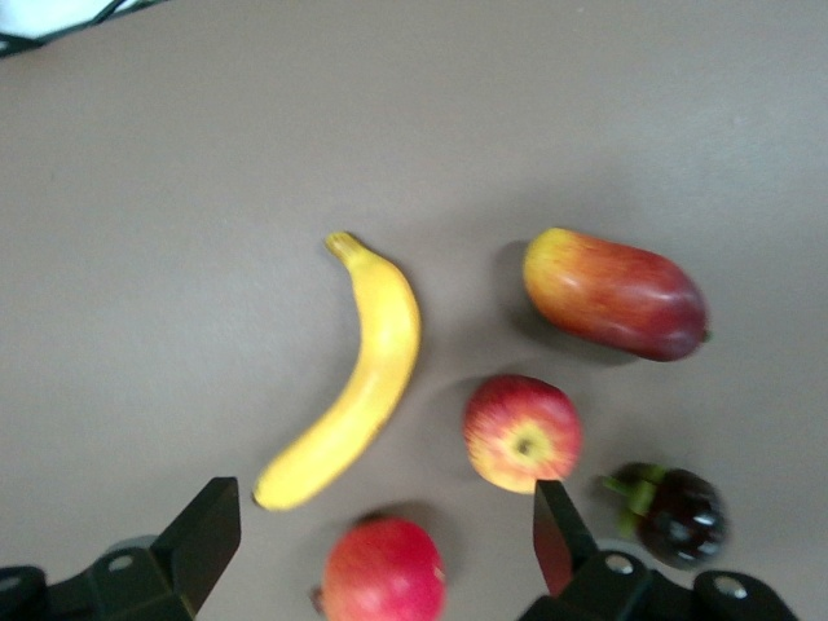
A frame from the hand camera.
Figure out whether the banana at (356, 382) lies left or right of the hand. left
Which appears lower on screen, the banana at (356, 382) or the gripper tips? the gripper tips
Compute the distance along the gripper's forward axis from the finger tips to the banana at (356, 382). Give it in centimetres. about 15.6 centimetres
